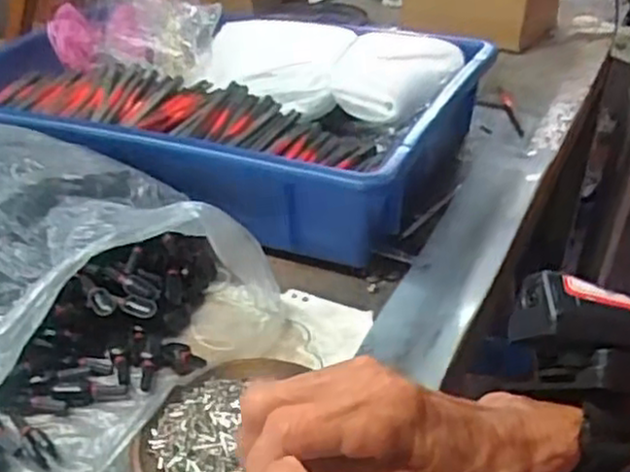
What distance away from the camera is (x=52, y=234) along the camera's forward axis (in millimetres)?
429

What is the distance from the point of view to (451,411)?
27.2 centimetres

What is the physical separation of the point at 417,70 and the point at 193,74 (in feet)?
0.602

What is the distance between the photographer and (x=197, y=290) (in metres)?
0.477

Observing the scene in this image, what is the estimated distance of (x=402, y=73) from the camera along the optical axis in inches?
23.32

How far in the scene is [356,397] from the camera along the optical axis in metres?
0.261

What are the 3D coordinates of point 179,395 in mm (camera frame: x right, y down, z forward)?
(-73, 85, 377)

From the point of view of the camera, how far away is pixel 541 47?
0.842m

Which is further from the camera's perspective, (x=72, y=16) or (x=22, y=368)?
(x=72, y=16)

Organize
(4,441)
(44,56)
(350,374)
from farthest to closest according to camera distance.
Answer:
(44,56) > (4,441) > (350,374)

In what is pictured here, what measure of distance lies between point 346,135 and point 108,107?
0.192 metres

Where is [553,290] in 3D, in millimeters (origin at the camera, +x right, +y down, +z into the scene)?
(95, 23, 304)

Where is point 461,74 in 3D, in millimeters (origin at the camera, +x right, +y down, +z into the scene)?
(109, -121, 588)

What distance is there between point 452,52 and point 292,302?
0.894 feet

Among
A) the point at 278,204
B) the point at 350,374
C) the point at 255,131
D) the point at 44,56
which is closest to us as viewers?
the point at 350,374

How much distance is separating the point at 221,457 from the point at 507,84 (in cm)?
54.0

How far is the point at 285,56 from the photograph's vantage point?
0.628 m

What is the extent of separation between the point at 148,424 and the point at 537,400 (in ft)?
0.613

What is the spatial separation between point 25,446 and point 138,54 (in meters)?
0.423

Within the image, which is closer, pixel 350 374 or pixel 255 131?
pixel 350 374

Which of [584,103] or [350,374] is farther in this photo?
[584,103]

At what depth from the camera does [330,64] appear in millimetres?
614

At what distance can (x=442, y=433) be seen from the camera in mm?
264
